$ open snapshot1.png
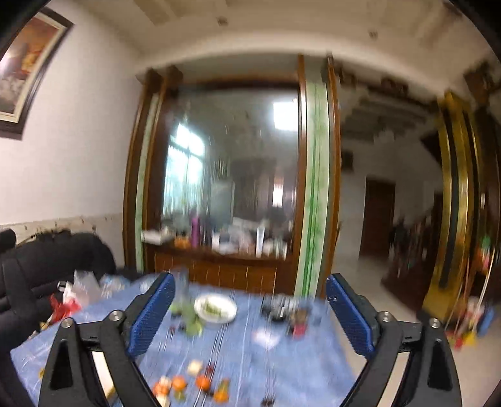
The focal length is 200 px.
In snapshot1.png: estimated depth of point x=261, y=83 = 1.52 metres
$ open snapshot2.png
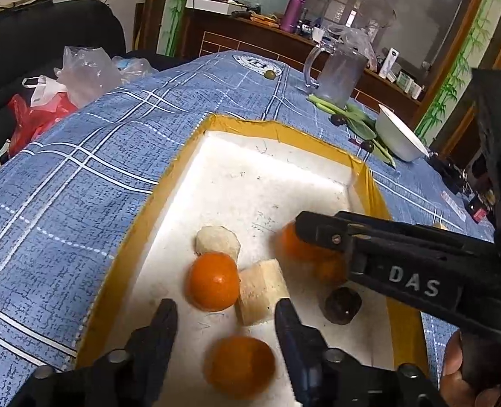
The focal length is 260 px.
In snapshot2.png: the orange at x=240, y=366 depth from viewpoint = 0.11 metres
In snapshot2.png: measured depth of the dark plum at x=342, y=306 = 0.17 metres
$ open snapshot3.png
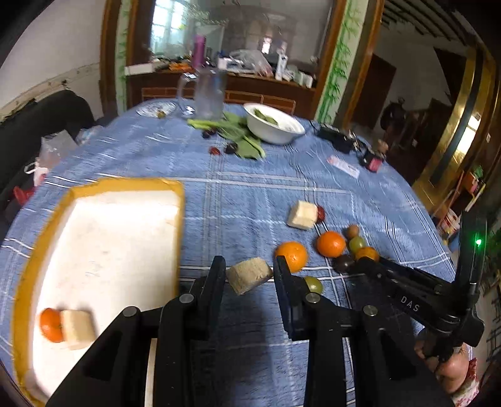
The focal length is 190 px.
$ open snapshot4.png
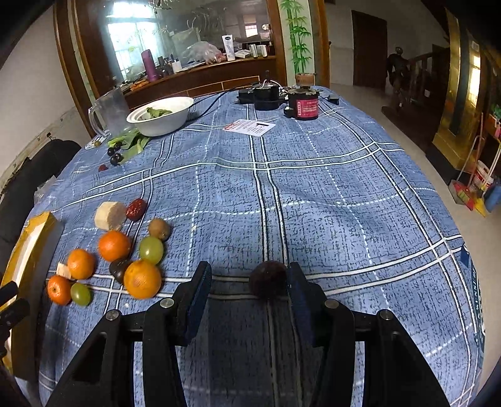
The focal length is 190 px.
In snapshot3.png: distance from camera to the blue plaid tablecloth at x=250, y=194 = 0.28 metres
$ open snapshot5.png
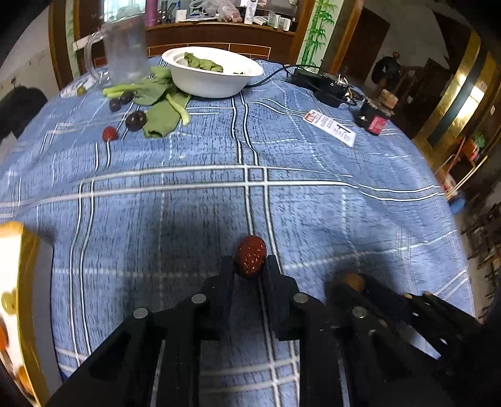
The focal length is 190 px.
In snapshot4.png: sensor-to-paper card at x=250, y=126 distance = 0.31 metres
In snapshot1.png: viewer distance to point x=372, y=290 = 2.47 metres
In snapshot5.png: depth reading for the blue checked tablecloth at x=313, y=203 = 0.16 metres
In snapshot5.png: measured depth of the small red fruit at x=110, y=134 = 0.17 metres
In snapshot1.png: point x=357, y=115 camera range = 2.97 metres
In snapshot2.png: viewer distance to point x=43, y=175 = 0.17 metres
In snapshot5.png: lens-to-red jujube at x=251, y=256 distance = 0.12 metres
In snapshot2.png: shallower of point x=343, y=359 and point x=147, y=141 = point x=343, y=359
